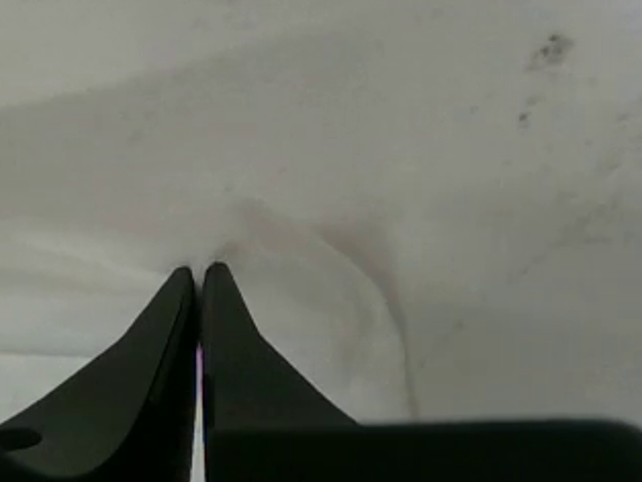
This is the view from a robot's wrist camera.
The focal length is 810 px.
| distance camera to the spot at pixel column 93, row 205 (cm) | 28 |
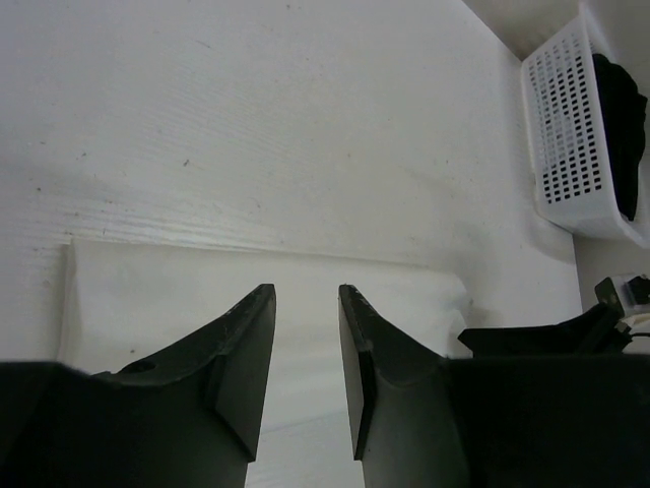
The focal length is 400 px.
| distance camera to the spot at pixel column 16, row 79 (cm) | 19 |
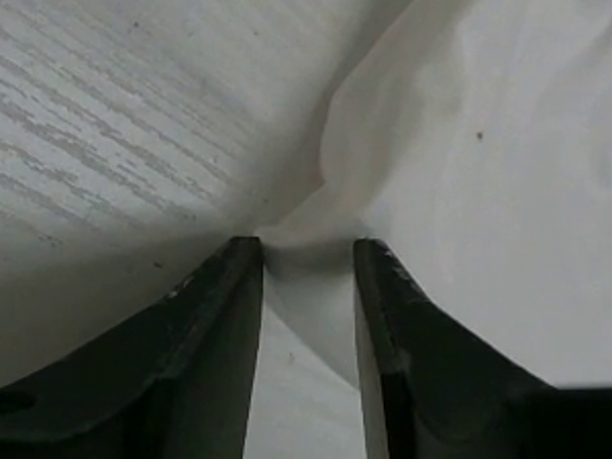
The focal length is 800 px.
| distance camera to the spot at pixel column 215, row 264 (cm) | 13 |
